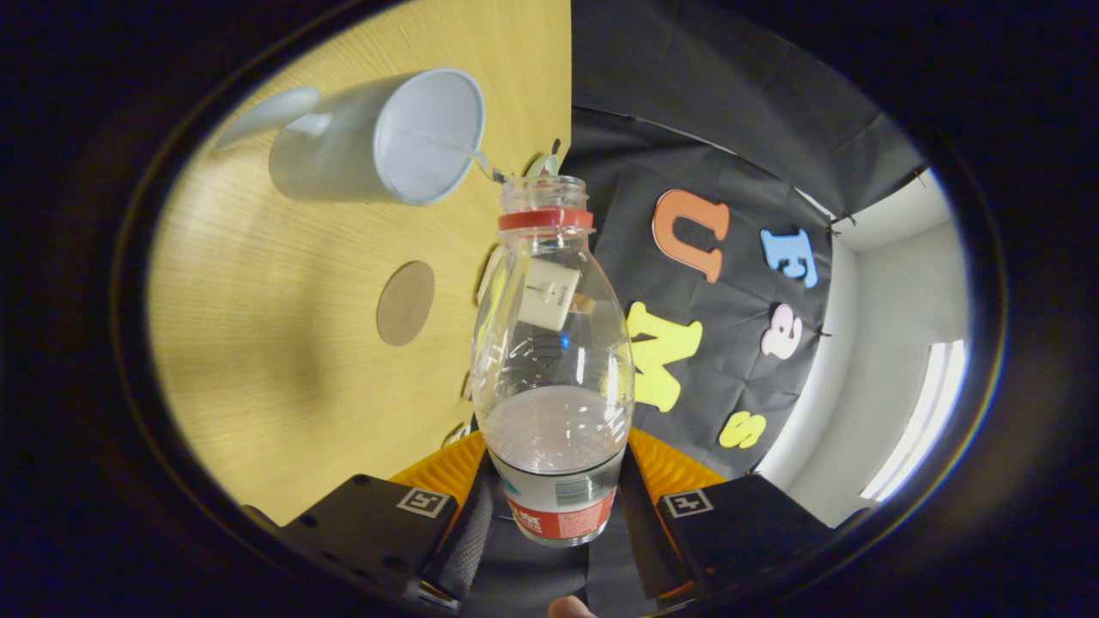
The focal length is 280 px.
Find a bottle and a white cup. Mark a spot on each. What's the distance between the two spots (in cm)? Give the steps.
Bottle: at (551, 374), depth ~ 8.8 cm
White cup: at (375, 142), depth ~ 5.4 cm
Offset across the image ~ 9.7 cm
Depth offset = 8.8 - 5.4 = 3.4 cm
Straight-line distance = sqrt(offset across the image**2 + depth offset**2) = sqrt(9.7**2 + 3.4**2) = 10.3 cm
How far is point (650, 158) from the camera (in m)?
0.781
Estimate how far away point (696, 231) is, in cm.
82.8
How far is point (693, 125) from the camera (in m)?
0.684
